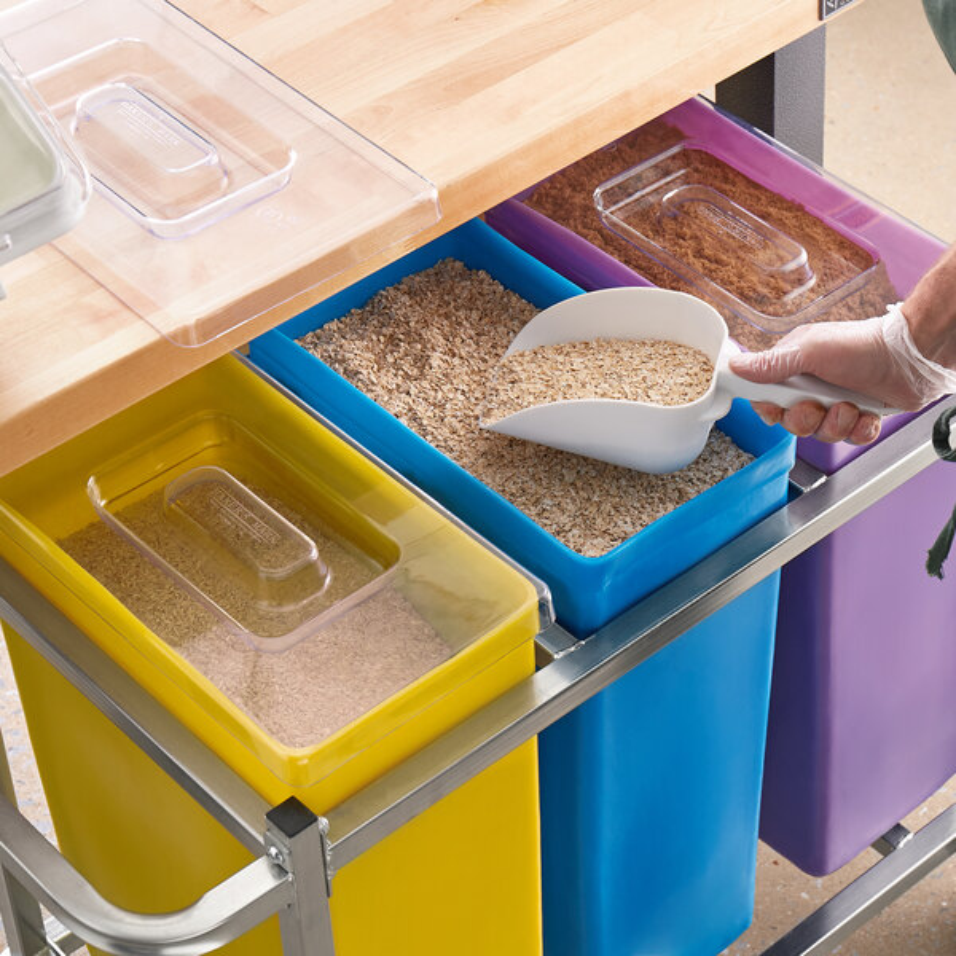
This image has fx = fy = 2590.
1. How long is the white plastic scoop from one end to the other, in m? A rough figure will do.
0.3 metres
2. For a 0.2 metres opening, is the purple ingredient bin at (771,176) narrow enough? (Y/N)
N
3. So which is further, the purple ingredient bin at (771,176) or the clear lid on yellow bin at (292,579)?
The purple ingredient bin
